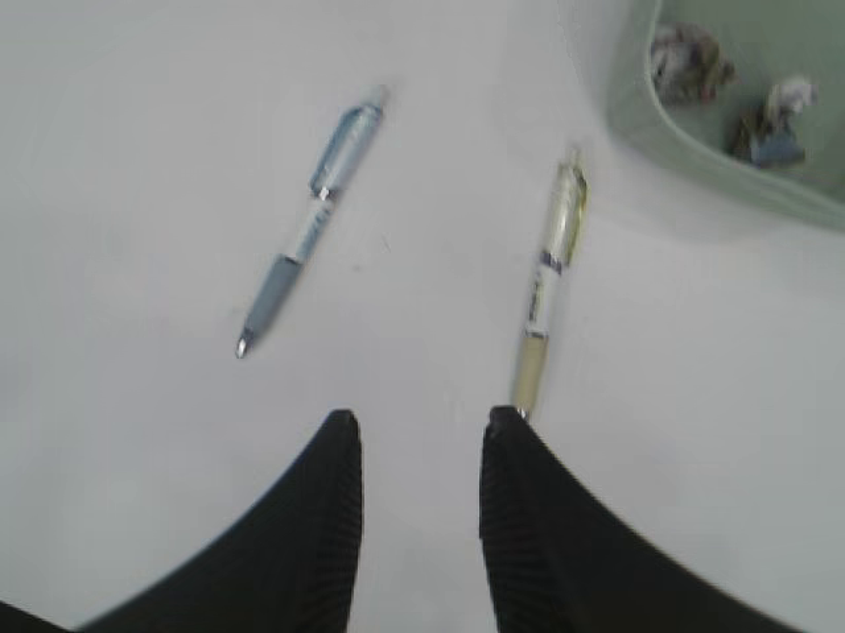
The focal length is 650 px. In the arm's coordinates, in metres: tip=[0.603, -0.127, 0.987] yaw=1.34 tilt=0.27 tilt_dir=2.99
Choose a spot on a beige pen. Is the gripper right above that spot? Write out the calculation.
Beige pen: pixel (568, 203)
Going straight down, the gripper lands at: (419, 277)
Offset right in the image: about 0.071 m
Offset up in the image: about 0.036 m
Image right, in the arm's axes = (cos(yaw), sin(yaw)) = (cos(1.34), sin(1.34)) = (0.229, 0.973)
Image up, in the arm's axes = (-sin(yaw), cos(yaw)) = (-0.973, 0.229)
Move = offset right * image right + offset up * image up = 0.071 * (0.229, 0.973) + 0.036 * (-0.973, 0.229) = (-0.019, 0.077) m
New position = tip + move = (0.603, -0.127) + (-0.019, 0.077) = (0.584, -0.050) m
Length of the move = sqrt((-0.019)^2 + 0.077^2) = 0.079 m
Lined up (within 0.02 m)? 0.079 >= 0.02, so no
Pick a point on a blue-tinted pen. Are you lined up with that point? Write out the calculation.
Blue-tinted pen: pixel (359, 124)
Going straight down, the gripper lands at: (419, 277)
Offset right in the image: about -0.029 m
Offset up in the image: about 0.073 m
Image right, in the arm's axes = (cos(yaw), sin(yaw)) = (cos(1.34), sin(1.34)) = (0.229, 0.973)
Image up, in the arm's axes = (-sin(yaw), cos(yaw)) = (-0.973, 0.229)
Move = offset right * image right + offset up * image up = -0.029 * (0.229, 0.973) + 0.073 * (-0.973, 0.229) = (-0.078, -0.011) m
New position = tip + move = (0.603, -0.127) + (-0.078, -0.011) = (0.525, -0.138) m
Length of the move = sqrt((-0.078)^2 + (-0.011)^2) = 0.079 m
Lined up (within 0.02 m)? 0.079 >= 0.02, so no
